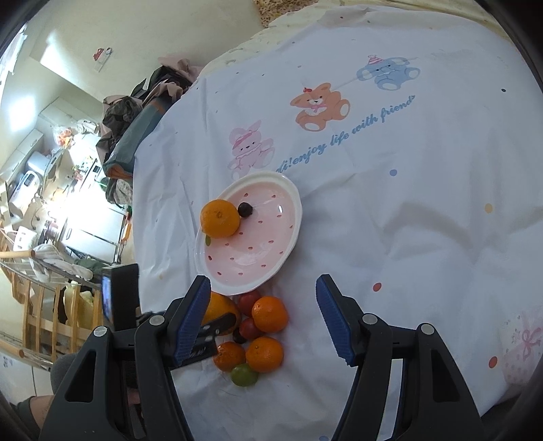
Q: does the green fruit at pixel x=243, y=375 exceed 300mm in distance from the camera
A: no
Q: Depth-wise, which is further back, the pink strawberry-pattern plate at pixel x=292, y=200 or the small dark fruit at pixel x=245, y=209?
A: the small dark fruit
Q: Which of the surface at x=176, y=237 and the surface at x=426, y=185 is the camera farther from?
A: the surface at x=176, y=237
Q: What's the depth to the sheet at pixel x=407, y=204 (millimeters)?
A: 186mm
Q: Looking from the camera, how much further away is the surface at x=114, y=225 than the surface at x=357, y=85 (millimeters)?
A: 1917mm
